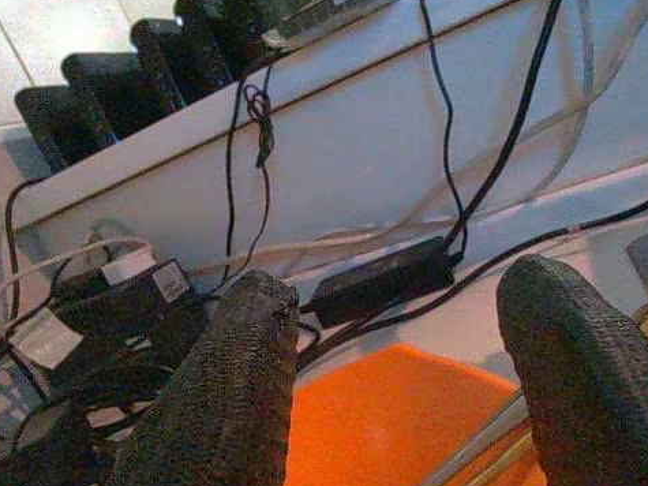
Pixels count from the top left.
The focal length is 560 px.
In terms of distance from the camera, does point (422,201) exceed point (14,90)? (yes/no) No
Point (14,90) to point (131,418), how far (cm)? They're about 49.1 centimetres apart.
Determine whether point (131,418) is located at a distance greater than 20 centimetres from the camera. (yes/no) Yes
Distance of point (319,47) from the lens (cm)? Roughly 46.6 centimetres from the viewpoint.
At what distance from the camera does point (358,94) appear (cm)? The depth is 47.4 centimetres.
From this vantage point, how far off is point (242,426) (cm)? Estimated at 6.7 centimetres.
